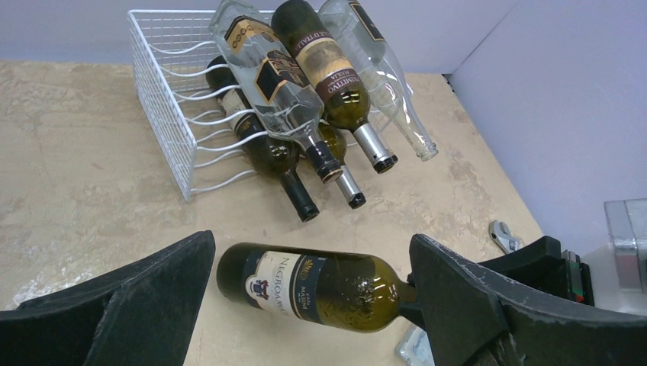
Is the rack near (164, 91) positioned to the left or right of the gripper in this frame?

left

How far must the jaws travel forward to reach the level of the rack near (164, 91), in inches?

9.7

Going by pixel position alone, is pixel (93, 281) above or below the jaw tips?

below

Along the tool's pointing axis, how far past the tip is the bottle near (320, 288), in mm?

50

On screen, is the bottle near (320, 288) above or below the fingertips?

below

